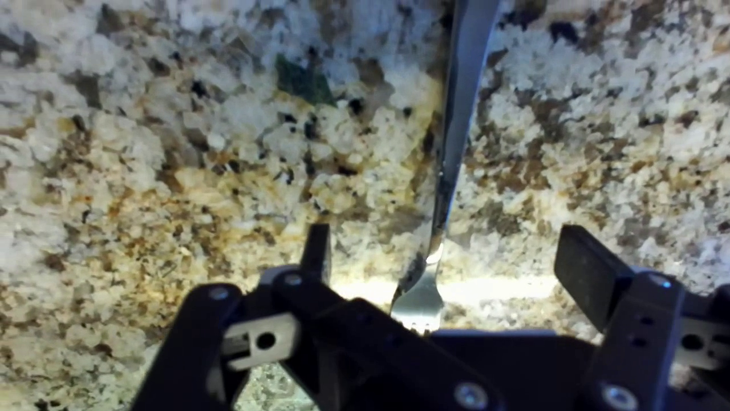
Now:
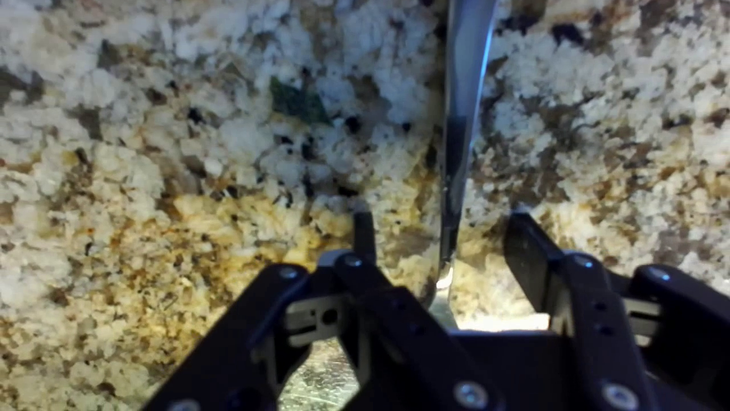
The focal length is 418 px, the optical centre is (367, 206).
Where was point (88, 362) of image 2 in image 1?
[84, 324]
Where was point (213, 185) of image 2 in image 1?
[215, 159]
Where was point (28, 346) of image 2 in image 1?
[22, 309]
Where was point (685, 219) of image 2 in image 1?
[648, 208]
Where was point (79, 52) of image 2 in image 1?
[77, 16]
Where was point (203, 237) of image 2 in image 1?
[203, 209]
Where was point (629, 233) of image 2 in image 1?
[599, 219]
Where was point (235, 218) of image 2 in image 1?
[236, 192]
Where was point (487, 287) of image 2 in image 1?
[470, 264]
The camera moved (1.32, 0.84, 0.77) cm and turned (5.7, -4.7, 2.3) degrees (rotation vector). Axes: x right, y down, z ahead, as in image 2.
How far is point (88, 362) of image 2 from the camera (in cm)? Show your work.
Match in image 1: (84, 324)
Lens distortion: small
Corrected for the turn = (84, 324) rotated by (-5.7, 4.7, -2.3) degrees = (129, 374)
Disparity in x = 129 - 88 = 41 px
Pixels from centre = 129 - 367 = -238 px
Depth = (focal length * move right - pixels from centre * move ahead) / disparity = (418 * 1.32 - (-238) * 0.77) / 41 = (551.76 - (-183.26)) / 41 = 735.02 / 41 = 17.9 cm
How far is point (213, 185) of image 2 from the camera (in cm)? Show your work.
Match in image 1: (215, 159)
Lens distortion: small
Corrected for the turn = (215, 159) rotated by (-5.7, 4.7, -2.3) degrees = (253, 207)
Disparity in x = 253 - 213 = 40 px
Pixels from centre = 253 - 367 = -114 px
Depth = (focal length * move right - pixels from centre * move ahead) / disparity = (418 * 1.32 - (-114) * 0.77) / 40 = (551.76 - (-87.78)) / 40 = 639.54 / 40 = 16.0 cm
